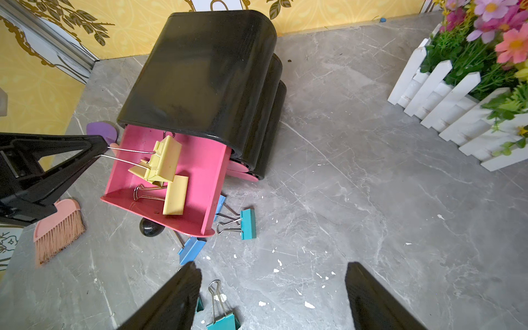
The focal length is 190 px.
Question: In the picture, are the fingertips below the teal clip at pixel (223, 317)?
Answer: no

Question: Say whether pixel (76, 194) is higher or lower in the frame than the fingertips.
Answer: higher

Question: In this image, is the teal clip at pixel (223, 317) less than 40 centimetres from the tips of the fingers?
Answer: yes

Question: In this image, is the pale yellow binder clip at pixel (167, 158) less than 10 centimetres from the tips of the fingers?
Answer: no

